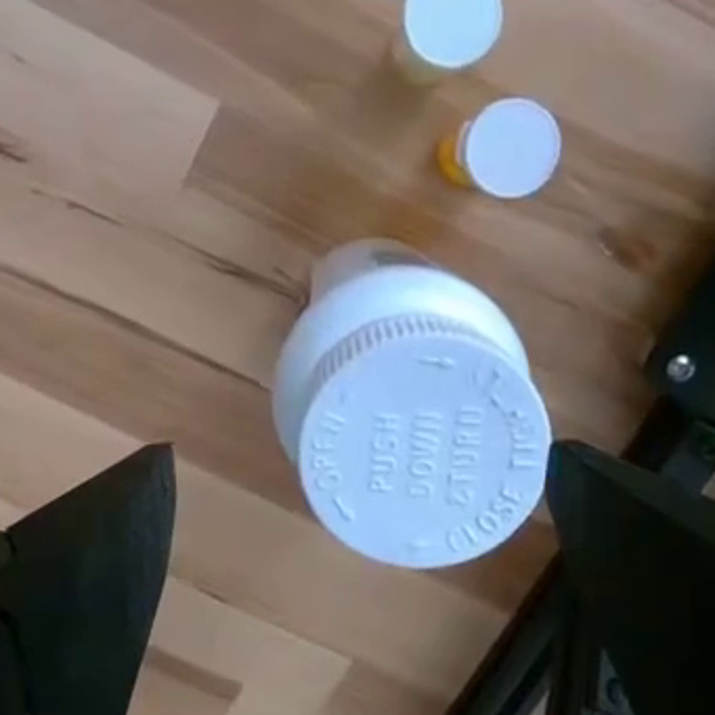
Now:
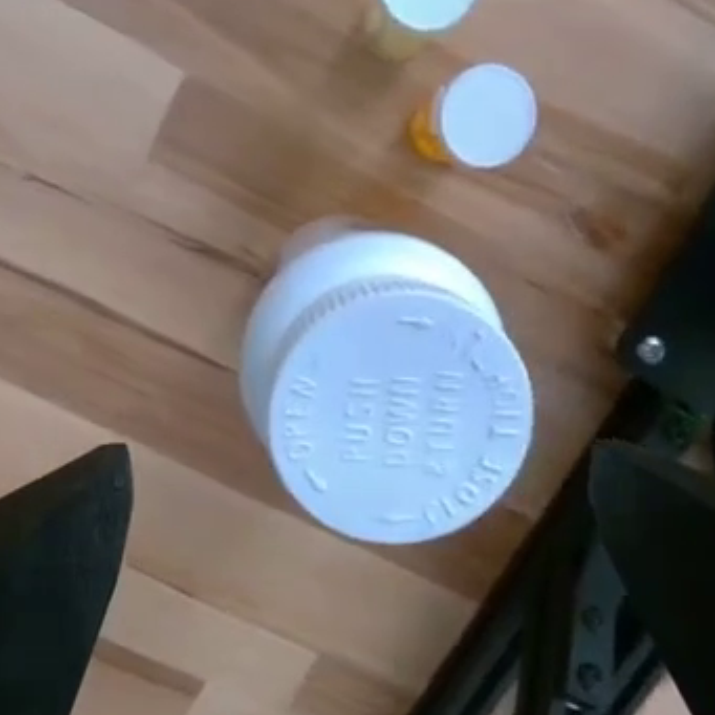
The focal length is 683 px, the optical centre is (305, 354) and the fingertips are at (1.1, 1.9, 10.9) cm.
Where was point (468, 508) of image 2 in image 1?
[489, 536]
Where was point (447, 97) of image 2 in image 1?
[472, 131]
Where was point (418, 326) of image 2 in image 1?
[441, 365]
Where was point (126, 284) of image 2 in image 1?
[163, 304]
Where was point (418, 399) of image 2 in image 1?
[440, 433]
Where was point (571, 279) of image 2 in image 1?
[600, 296]
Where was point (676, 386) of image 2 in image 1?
[704, 404]
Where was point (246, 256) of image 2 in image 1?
[278, 278]
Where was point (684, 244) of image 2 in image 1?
out of view
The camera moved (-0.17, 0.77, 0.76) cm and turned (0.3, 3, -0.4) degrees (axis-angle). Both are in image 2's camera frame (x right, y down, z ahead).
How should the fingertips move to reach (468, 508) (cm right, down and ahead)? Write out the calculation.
In image 1: (489, 536)
Lens distortion: small
Without the rotation = (489, 536) rotated by (-0.3, -3, 0.4) degrees = (450, 539)
Parallax in y = 539 - 508 = 31 px
Pixels from centre = 539 - 354 = 185 px
Depth = (focal length * move down - pixels from centre * move ahead) / parallax = (683 * 0.77 - 185 * 0.76) / 31 = (525.91 - 140.6) / 31 = 385.31 / 31 = 12.4 cm
Right of the camera = (x - centre x) * depth / focal length = (468 - 305) * 12.4 / 683 = 3.0 cm
Down from the camera = (y - centre y) * depth / focal length = (508 - 354) * 12.4 / 683 = 2.8 cm
Offset = (right, down, depth) - fingertips = (3.0, 2.8, 12.4) - (1.1, 1.9, 10.9) = (1.9, 0.9, 1.5) cm
If I closed now, would that point be between the fingertips? maybe
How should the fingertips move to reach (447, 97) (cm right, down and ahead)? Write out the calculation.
In image 1: (472, 131)
Lens distortion: small
Without the rotation = (472, 131) rotated by (-0.3, -3, 0.4) degrees = (436, 138)
Parallax in y = 138 - 97 = 41 px
Pixels from centre = 138 - 354 = -216 px
Depth = (focal length * move down - pixels from centre * move ahead) / parallax = (683 * 0.77 - (-216) * 0.76) / 41 = (525.91 - (-164.16)) / 41 = 690.07 / 41 = 16.8 cm
Right of the camera = (x - centre x) * depth / focal length = (447 - 305) * 16.8 / 683 = 3.5 cm
Down from the camera = (y - centre y) * depth / focal length = (97 - 354) * 16.8 / 683 = -6.3 cm
Offset = (right, down, depth) - fingertips = (3.5, -6.3, 16.8) - (1.1, 1.9, 10.9) = (2.4, -8.2, 5.9) cm
If I closed now, would that point be between the fingertips? no
